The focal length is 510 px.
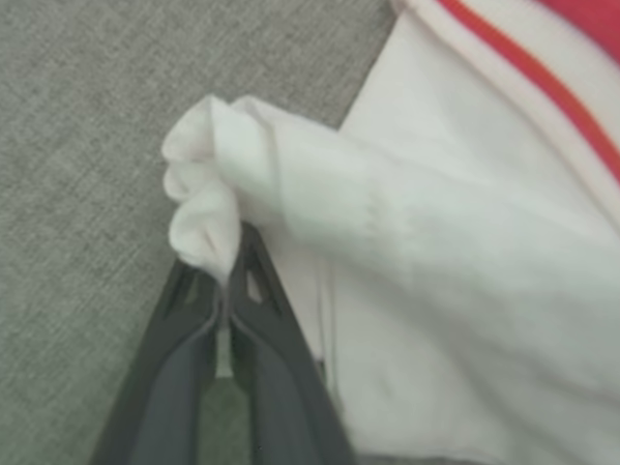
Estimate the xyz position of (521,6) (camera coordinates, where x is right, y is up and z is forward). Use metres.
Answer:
(0.039, 0.042, 0.101)

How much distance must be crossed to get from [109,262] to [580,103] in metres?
0.09

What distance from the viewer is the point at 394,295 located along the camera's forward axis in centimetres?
9.3

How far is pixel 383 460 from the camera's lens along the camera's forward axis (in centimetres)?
10.1

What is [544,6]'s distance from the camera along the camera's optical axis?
10.2 cm

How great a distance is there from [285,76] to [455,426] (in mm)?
73

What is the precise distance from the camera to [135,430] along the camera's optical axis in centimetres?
6.0

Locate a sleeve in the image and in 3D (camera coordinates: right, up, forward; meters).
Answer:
[215,191], at (-0.016, 0.007, 0.084)

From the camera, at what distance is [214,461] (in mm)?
94

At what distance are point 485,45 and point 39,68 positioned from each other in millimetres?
87

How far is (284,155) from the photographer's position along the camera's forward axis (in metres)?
0.08

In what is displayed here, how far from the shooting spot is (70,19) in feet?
0.31

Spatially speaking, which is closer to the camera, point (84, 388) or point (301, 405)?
point (301, 405)

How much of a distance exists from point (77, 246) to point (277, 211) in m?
0.04

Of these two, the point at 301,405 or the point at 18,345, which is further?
the point at 18,345

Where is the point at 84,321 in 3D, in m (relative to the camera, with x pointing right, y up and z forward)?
(-0.043, -0.017, 0.091)

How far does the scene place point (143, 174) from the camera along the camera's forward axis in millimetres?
95
